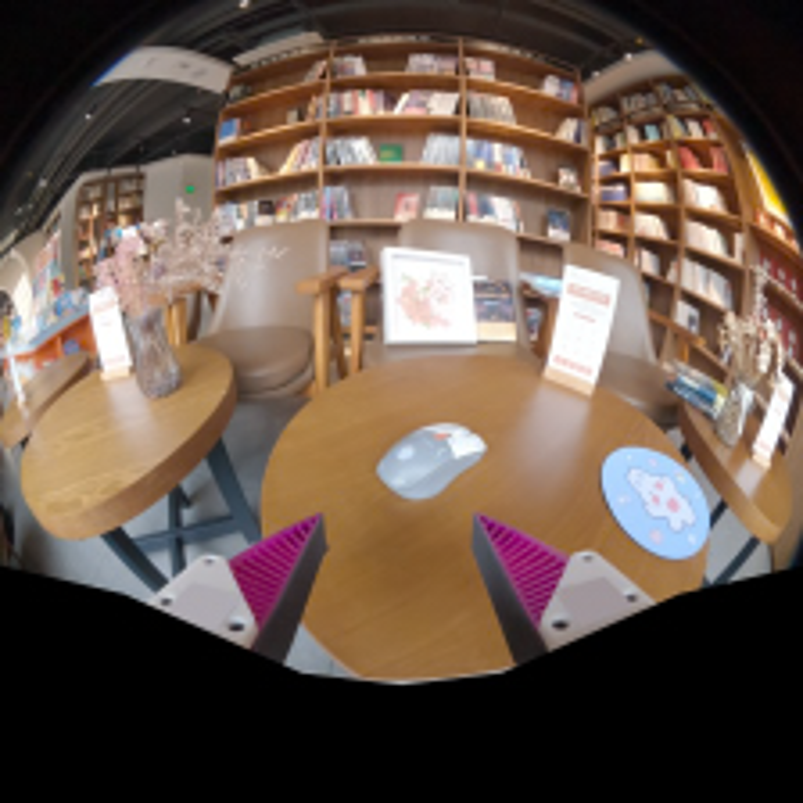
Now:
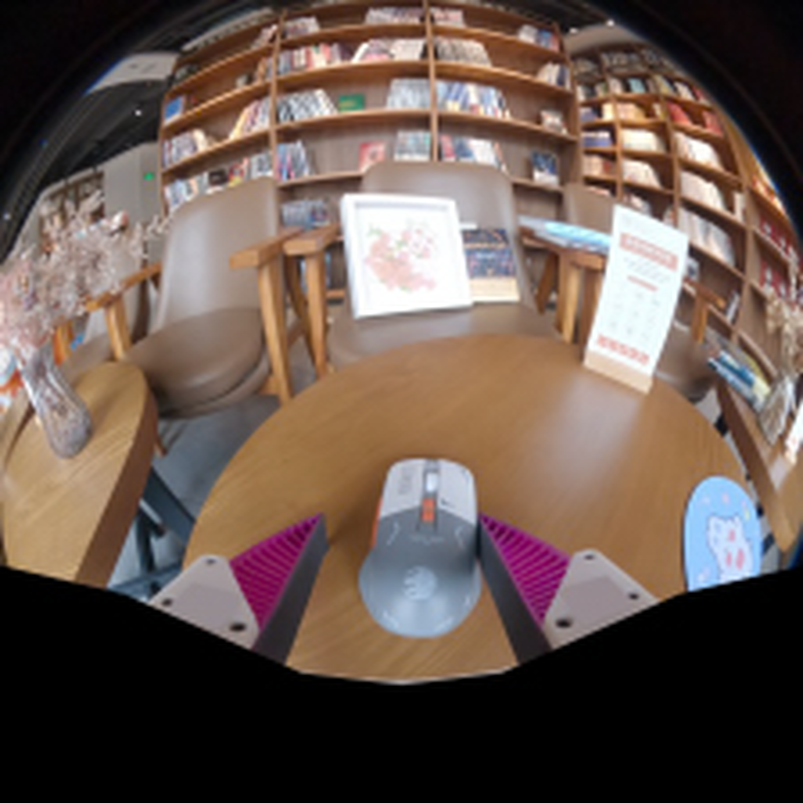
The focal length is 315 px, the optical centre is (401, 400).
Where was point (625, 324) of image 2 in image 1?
[572, 346]
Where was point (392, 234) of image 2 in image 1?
[419, 281]
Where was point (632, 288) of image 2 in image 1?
[577, 321]
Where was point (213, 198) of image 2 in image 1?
[273, 229]
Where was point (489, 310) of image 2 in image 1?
[490, 346]
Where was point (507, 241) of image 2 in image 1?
[510, 292]
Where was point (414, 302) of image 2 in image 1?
[431, 336]
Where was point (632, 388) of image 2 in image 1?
[579, 393]
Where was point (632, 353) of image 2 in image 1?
[579, 367]
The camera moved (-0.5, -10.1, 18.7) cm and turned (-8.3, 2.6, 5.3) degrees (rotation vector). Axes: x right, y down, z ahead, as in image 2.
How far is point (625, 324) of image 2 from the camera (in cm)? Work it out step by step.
Match in image 1: (572, 346)
Lens distortion: too large to triangulate
Depth by eye ≈ 30.8 cm
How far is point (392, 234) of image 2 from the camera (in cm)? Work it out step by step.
Match in image 1: (419, 281)
Lens distortion: too large to triangulate
Depth by eye ≈ 64.7 cm
